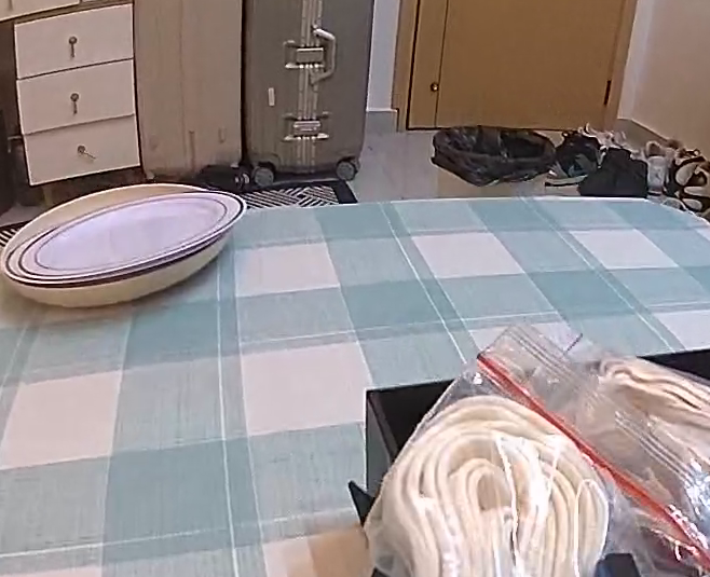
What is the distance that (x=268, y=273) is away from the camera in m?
0.501

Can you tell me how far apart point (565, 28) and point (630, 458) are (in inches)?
100.28

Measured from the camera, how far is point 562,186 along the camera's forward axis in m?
1.934

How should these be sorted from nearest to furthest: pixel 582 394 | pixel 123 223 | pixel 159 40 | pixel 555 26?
1. pixel 582 394
2. pixel 123 223
3. pixel 159 40
4. pixel 555 26

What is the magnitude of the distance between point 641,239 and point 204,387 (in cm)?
41.7

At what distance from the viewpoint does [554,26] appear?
2.330 m

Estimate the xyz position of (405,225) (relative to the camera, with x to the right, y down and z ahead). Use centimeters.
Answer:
(4.3, -5.5, 58.1)

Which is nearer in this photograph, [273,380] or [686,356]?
[686,356]

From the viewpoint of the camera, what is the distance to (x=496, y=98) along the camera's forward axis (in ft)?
8.057

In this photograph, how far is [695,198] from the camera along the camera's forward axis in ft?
5.977

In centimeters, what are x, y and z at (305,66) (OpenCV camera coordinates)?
(-15.5, -61.1, 176.0)

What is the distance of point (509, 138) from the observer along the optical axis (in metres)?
1.401

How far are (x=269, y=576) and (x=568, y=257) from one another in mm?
379

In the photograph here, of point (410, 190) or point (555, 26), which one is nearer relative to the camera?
point (410, 190)

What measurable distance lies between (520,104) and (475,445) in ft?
8.344

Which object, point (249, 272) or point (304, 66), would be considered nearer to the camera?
point (249, 272)

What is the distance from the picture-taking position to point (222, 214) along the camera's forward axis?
0.512 m

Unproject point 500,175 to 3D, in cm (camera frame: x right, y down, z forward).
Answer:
(26.9, -22.0, 123.7)

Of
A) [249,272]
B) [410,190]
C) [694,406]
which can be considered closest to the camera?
[694,406]

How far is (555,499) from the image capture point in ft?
0.392

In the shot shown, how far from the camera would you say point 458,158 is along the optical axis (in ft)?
4.180

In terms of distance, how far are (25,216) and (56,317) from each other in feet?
5.247
